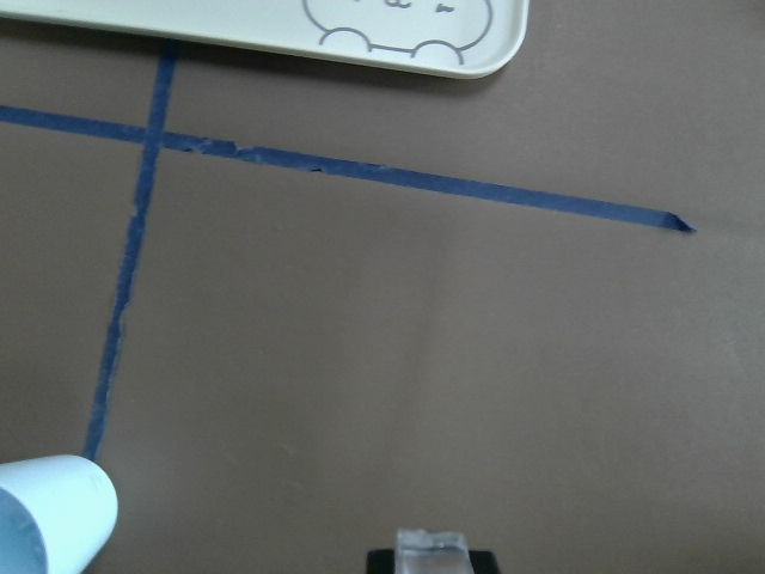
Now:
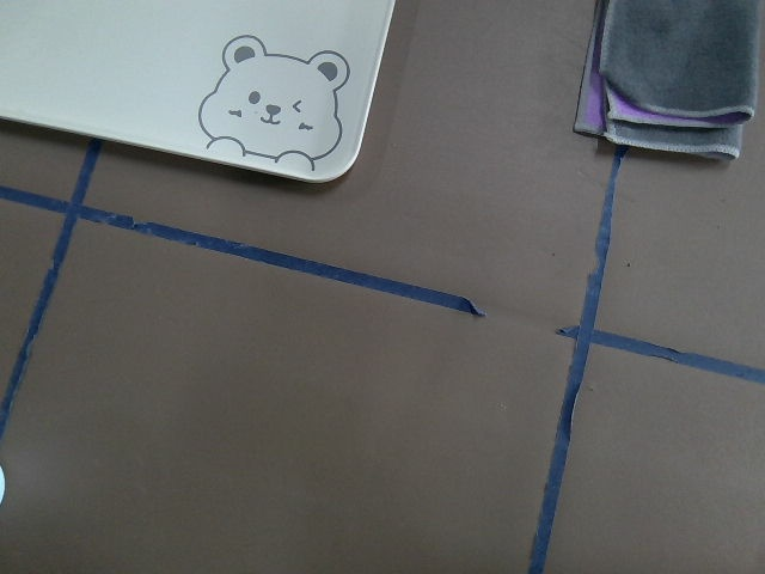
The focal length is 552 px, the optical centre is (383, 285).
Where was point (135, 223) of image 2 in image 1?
[239, 148]
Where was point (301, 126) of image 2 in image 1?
[439, 8]
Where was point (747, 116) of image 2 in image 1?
out of view
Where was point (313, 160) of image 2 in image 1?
[461, 51]
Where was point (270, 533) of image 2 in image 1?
[462, 522]
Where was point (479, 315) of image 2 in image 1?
[690, 231]
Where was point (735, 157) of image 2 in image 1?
out of view
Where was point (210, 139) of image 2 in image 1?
[323, 32]
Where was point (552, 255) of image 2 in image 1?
out of view
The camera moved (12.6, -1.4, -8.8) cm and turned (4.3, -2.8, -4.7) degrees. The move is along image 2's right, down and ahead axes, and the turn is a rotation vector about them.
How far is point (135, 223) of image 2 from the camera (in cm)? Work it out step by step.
Same point in image 1: (239, 148)
Lens distortion: small
With the camera's turn undone = (239, 148) rotated by (-4.3, 2.8, 4.7) degrees = (279, 183)
Shift in x = 279 - 135 = 144 px
Pixels from centre = 279 - 383 = -104 px
Depth = (focal length * move right - pixels from centre * move ahead) / shift = (552 * 12.6 - (-104) * (-8.8)) / 144 = (6955.2 - 915.2) / 144 = 6040 / 144 = 41.9 cm
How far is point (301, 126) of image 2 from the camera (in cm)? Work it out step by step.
Same point in image 1: (439, 8)
Lens distortion: small
With the camera's turn undone = (439, 8) rotated by (-4.3, 2.8, 4.7) degrees = (484, 63)
Shift in x = 484 - 301 = 183 px
Pixels from centre = 484 - 383 = 101 px
Depth = (focal length * move right - pixels from centre * move ahead) / shift = (552 * 12.6 - 101 * (-8.8)) / 183 = (6955.2 - (-888.8)) / 183 = 7844 / 183 = 42.9 cm
